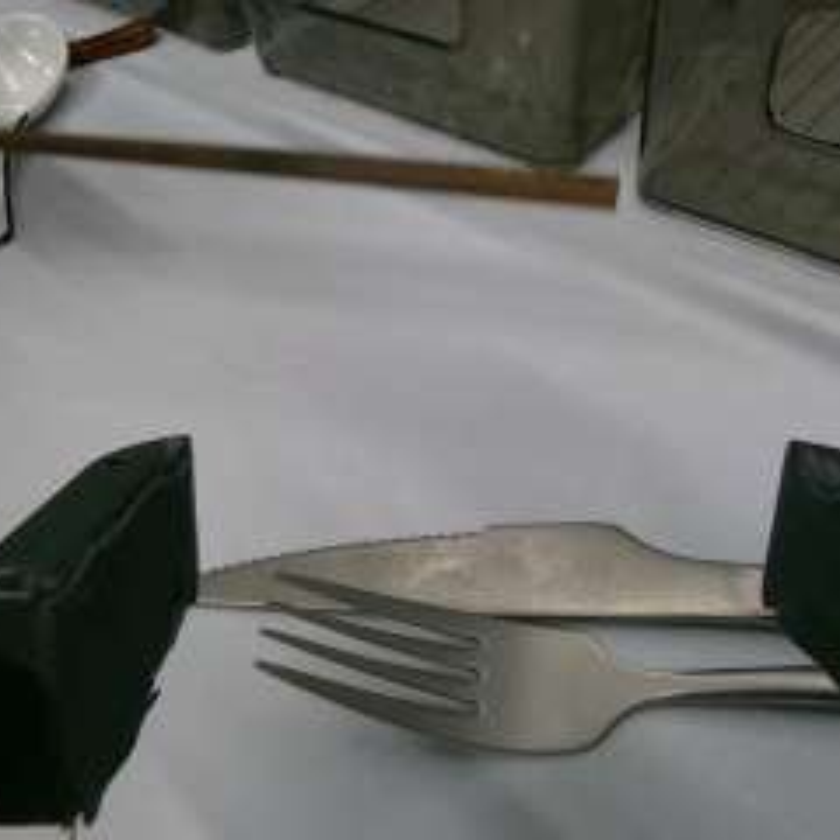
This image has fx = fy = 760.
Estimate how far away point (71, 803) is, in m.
0.063
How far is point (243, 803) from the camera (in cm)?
12.8
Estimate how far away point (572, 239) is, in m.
0.210
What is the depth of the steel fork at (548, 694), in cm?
13.4
